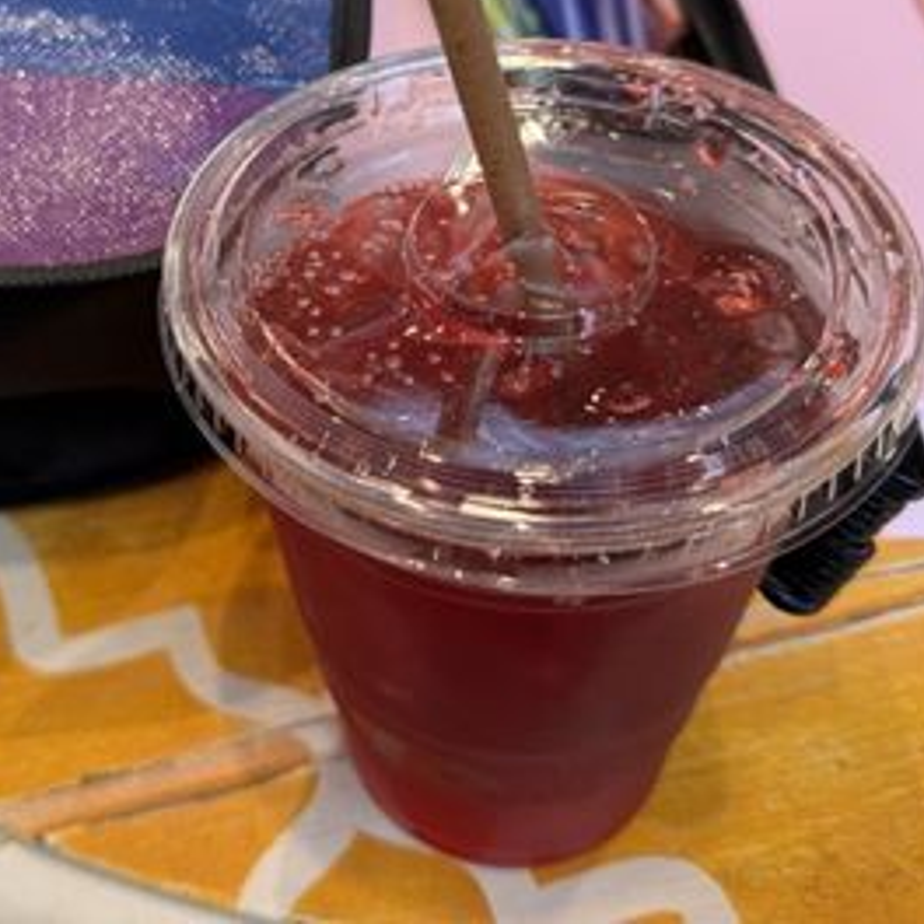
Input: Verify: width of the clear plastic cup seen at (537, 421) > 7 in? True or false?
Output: False.
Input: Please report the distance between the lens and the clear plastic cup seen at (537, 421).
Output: 12.4 in.
